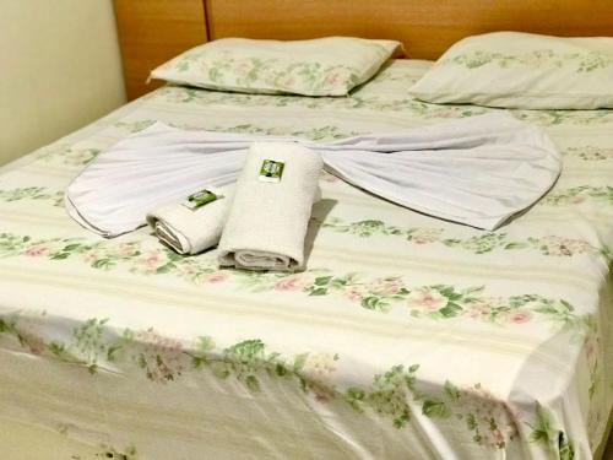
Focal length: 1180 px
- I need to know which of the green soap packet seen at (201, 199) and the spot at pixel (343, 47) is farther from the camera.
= spot at pixel (343, 47)
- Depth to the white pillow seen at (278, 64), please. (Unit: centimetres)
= 314.3
